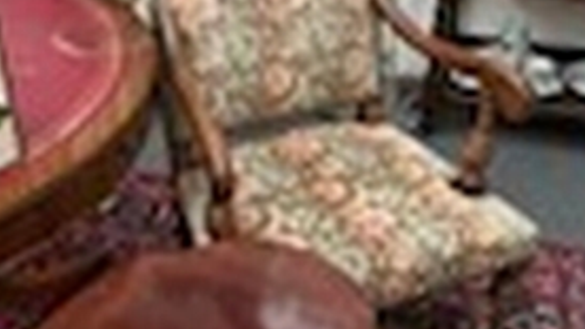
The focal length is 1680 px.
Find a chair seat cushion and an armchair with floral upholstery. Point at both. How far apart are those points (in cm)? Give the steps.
Chair seat cushion: pixel (374, 209), depth ≈ 287.4 cm
Armchair with floral upholstery: pixel (302, 35), depth ≈ 305.5 cm
Offset in the image plane ≈ 33.7 cm
Depth offset = 305.5 − 287.4 = 18.1 cm
Straight-line distance = √(offset in the image plane² + depth offset²) = √(33.7² + 18.1²) = 38.3 cm
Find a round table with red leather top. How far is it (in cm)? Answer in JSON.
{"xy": [58, 136], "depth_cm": 255.0}
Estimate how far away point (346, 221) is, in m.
2.838
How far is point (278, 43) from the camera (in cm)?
303.7
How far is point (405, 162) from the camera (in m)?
3.016
